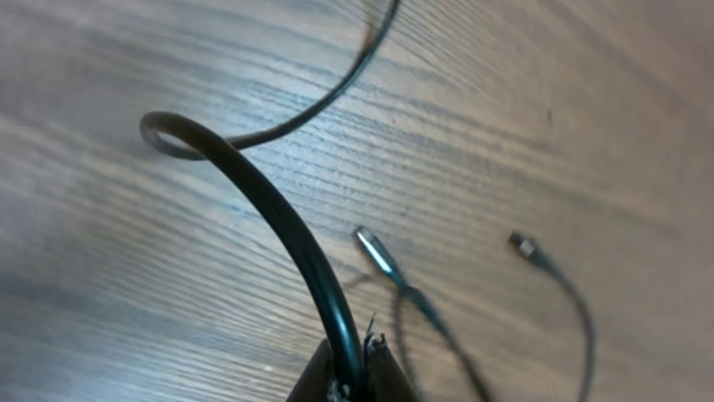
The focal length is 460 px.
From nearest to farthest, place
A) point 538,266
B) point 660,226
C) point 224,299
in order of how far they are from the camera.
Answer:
point 224,299, point 538,266, point 660,226

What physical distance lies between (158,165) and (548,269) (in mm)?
275

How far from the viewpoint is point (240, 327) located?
25.9cm

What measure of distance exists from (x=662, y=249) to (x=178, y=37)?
406 mm

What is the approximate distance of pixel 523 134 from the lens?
32.1 centimetres

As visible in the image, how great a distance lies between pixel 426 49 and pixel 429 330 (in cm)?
18.2

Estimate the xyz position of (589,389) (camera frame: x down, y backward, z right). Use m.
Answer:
(0.155, -0.373, 0.191)

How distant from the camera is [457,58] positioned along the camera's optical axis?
29.5 cm

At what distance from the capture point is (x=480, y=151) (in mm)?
309

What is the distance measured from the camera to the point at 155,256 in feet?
0.782

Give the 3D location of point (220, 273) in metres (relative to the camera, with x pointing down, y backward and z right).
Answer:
(0.039, -0.252, -0.074)

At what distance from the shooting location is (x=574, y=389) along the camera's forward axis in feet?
1.200

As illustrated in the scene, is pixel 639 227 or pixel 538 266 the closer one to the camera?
pixel 538 266

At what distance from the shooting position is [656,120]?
1.219 ft

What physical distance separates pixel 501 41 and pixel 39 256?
29.5 centimetres

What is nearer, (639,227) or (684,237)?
(639,227)

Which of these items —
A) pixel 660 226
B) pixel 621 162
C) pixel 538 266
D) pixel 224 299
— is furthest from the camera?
pixel 660 226

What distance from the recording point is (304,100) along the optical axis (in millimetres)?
260

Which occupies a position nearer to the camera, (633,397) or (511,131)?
(511,131)

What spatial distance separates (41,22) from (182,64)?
2.43 inches

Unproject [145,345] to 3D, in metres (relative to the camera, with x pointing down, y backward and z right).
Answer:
(0.076, -0.241, -0.111)

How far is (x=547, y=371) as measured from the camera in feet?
1.157

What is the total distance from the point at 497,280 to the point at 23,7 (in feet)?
1.021
